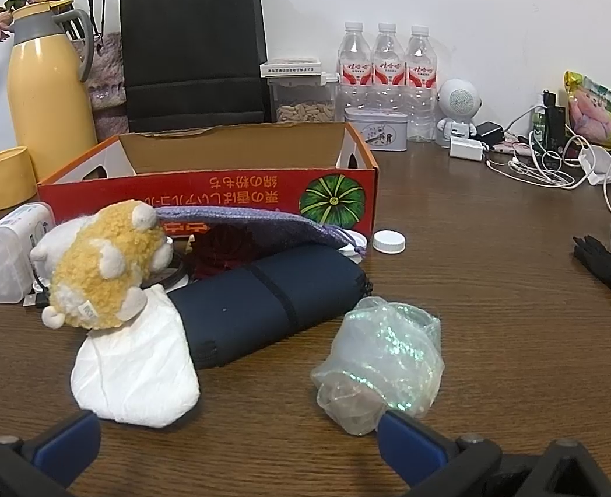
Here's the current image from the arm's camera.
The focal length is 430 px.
Is the dark blue pouch at <272, 302> or is the spot at pixel <504, 472> the farther one from the camera? Answer in a sentence.

The farther one is the dark blue pouch at <272, 302>.

Guess how far the small white robot toy at <462, 109> is from the lens. Answer in a sentence.

I'd estimate 75.5 cm.

what is distance between the small white robot toy at <462, 109> and the dark blue pouch at <272, 302>
Tell me briefly.

About 65.1 cm apart.

I wonder if the spot at pixel <170, 219> is further away from the camera than the spot at pixel <153, 472>. (Y/N)

Y.

If I'm looking through this camera, how far away is the spot at pixel <260, 166>? Tell me briefly.

Close to 59.9 cm.

